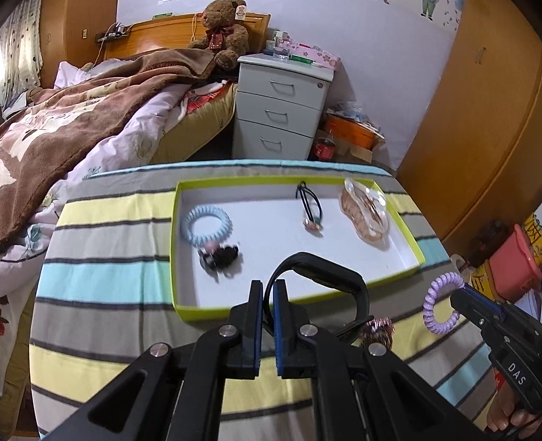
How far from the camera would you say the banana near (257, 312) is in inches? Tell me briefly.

I don't see any banana in this image.

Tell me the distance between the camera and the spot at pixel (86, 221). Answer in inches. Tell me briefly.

8.3 inches from the camera.

